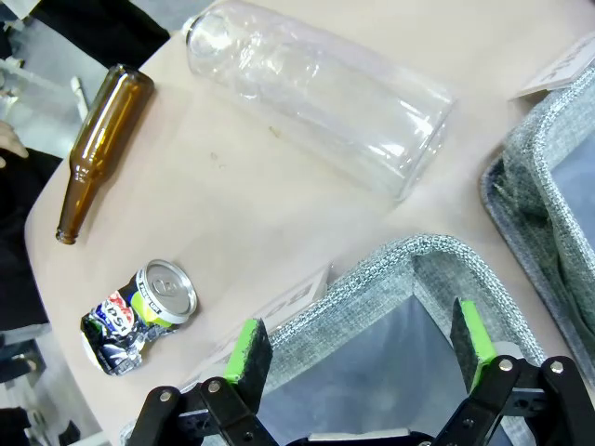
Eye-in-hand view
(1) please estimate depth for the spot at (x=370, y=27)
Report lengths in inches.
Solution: 10.2
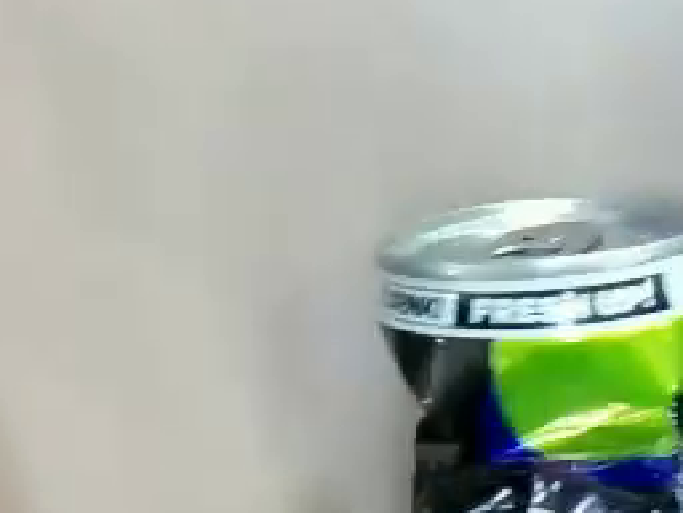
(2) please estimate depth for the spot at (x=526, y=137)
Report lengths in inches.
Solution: 6.7
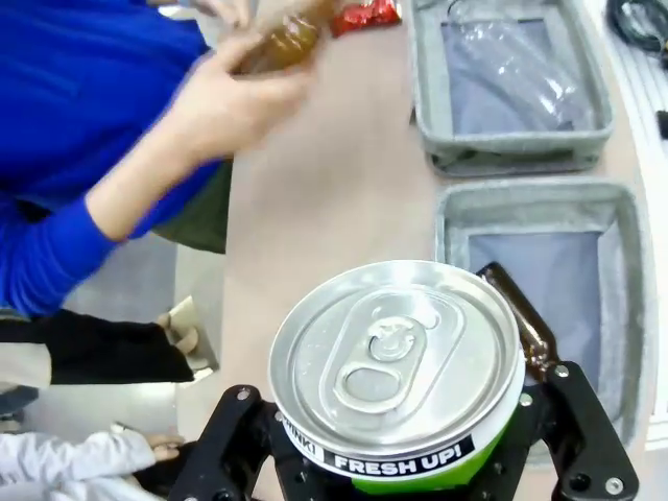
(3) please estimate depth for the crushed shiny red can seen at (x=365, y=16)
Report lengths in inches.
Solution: 20.3
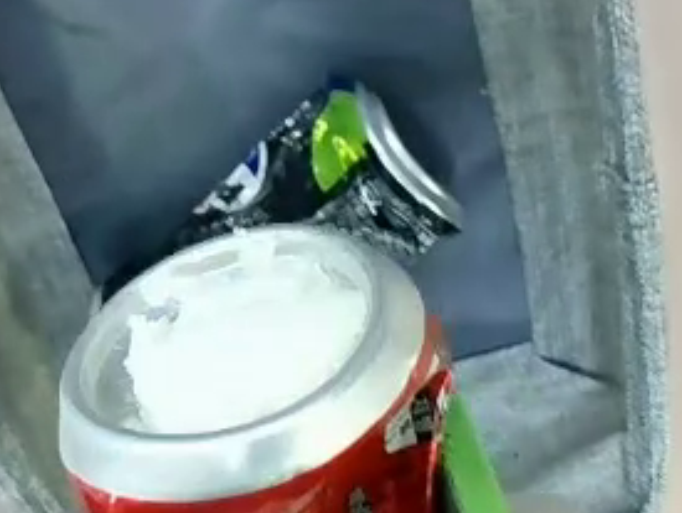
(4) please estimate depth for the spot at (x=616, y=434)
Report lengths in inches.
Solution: 13.1
